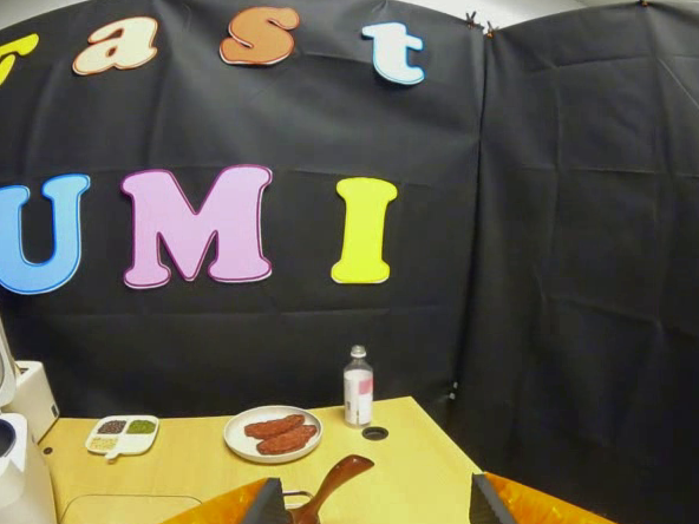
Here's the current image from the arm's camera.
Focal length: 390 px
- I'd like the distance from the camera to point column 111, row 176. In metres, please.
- 0.753 m.
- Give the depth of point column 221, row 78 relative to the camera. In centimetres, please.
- 81.5 cm.
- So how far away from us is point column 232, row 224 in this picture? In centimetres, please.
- 85.2 cm.
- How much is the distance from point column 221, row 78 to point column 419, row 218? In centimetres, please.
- 67.5 cm.
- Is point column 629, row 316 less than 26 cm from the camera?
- No.
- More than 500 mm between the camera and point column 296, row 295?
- Yes.
